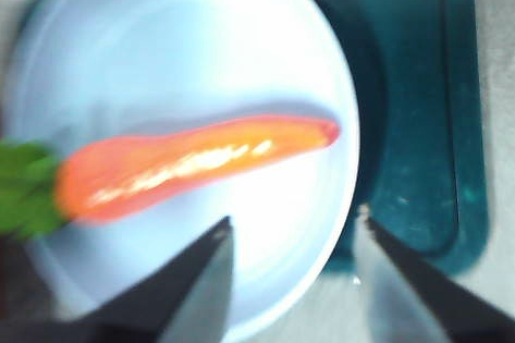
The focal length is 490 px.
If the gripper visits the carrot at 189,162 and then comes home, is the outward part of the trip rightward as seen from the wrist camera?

no

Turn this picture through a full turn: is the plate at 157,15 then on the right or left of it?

left

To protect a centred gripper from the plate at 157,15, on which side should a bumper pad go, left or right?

left

